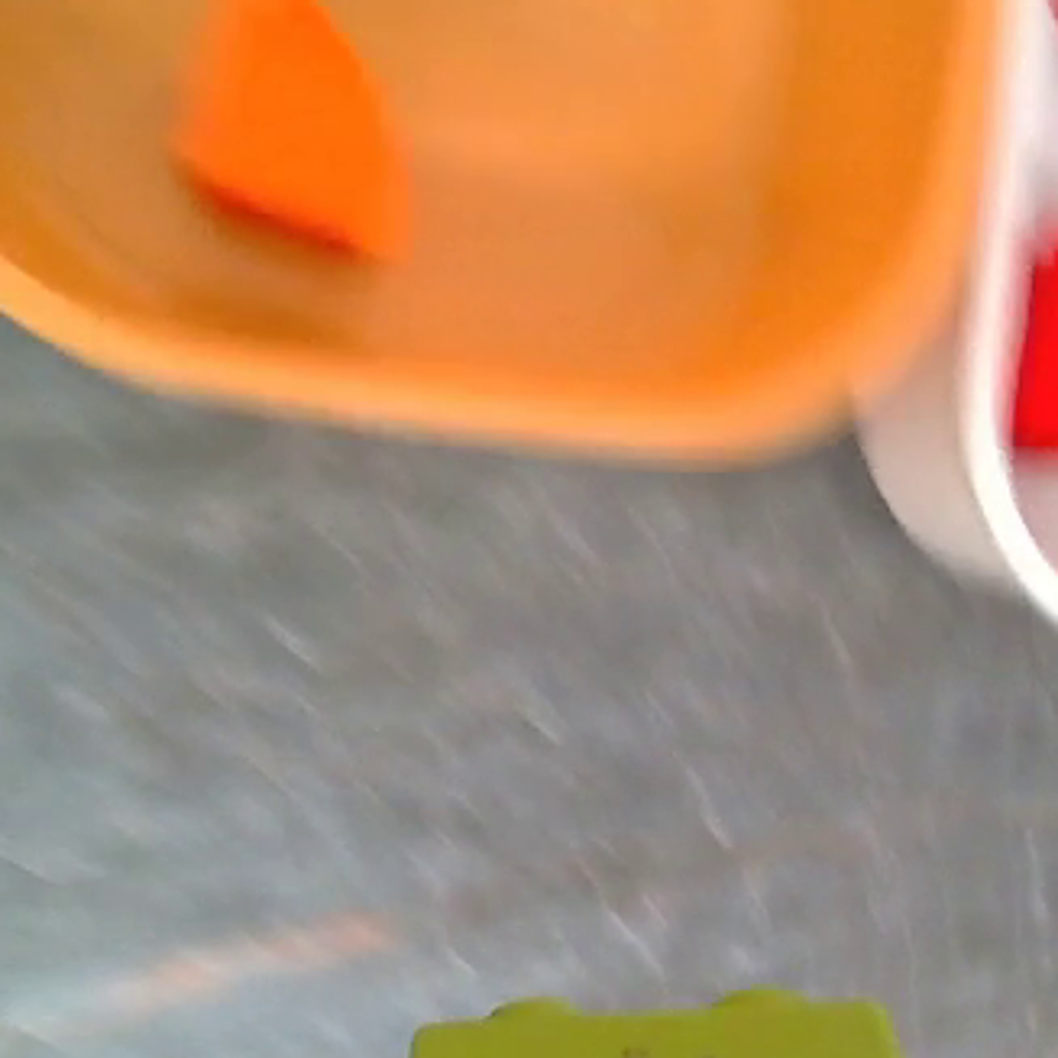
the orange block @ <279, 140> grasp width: 3.0 cm
